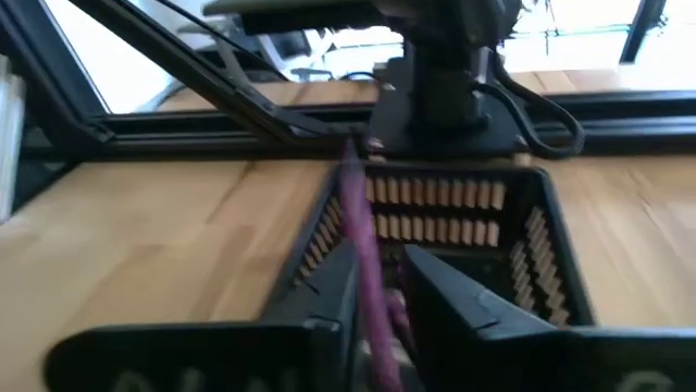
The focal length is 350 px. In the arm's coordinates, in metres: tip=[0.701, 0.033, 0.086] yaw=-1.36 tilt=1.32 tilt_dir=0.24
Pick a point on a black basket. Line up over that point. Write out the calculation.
Black basket: pixel (480, 213)
Going straight down, the gripper lands at: (399, 379)
Error right in the picture ~ 0.052 m
Error up in the picture ~ 0.073 m
Picture right, in the arm's axes = (cos(yaw), sin(yaw)) = (cos(-1.36), sin(-1.36)) = (0.209, -0.978)
Picture up, in the arm's axes = (-sin(yaw), cos(yaw)) = (0.978, 0.209)
Move = error right * picture right + error up * picture up = 0.052 * (0.209, -0.978) + 0.073 * (0.978, 0.209) = (0.082, -0.036) m
New position = tip + move = (0.701, 0.033) + (0.082, -0.036) = (0.783, -0.003) m
Distance to move = sqrt(0.082**2 + (-0.036)**2) = 0.090 m
Lined up before the move (within 0.02 m)? 0.090 >= 0.02, so no
